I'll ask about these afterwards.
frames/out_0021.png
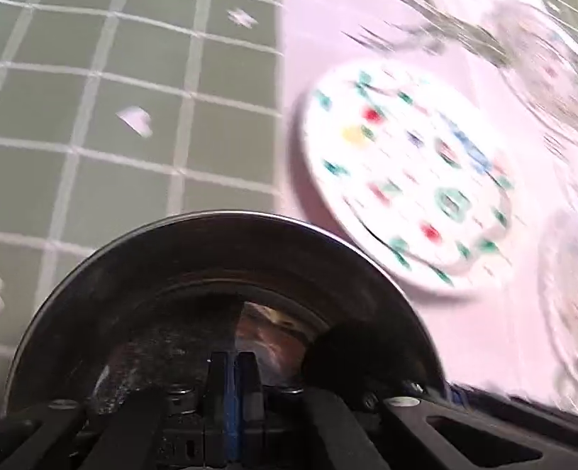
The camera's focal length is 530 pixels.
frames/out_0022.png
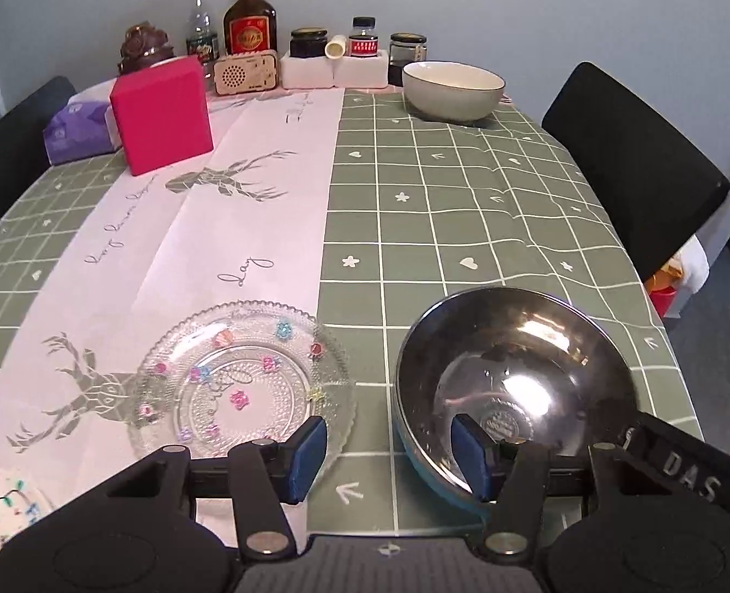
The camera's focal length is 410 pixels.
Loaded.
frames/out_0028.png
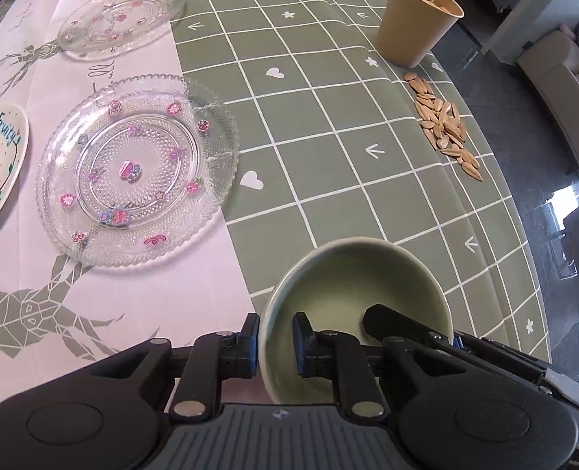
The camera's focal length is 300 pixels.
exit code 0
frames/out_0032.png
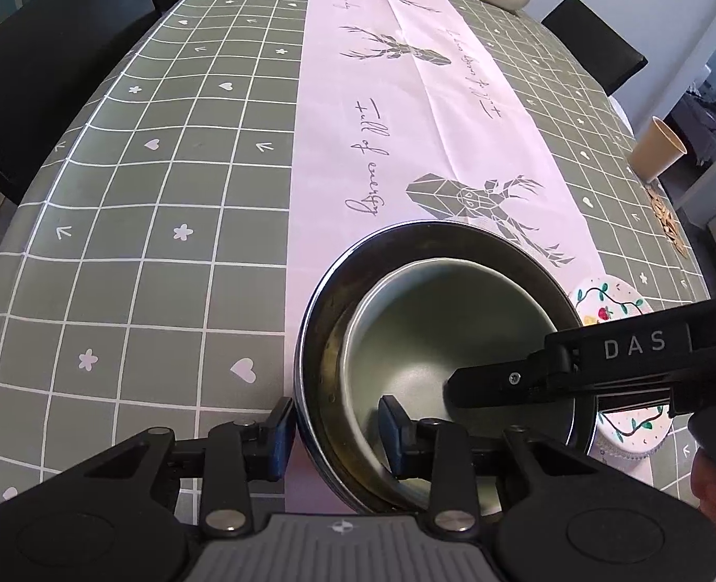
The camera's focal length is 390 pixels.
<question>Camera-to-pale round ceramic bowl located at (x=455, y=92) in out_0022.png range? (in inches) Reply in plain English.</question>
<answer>It's about 19.2 in away.</answer>
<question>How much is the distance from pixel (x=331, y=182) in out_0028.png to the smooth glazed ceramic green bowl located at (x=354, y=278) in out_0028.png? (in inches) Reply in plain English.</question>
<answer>The distance is about 3.0 in.</answer>
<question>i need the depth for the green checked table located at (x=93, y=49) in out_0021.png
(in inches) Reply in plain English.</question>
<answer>It's 10.3 in away.</answer>
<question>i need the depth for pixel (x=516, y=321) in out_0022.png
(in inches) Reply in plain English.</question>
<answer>9.2 in, roughly.</answer>
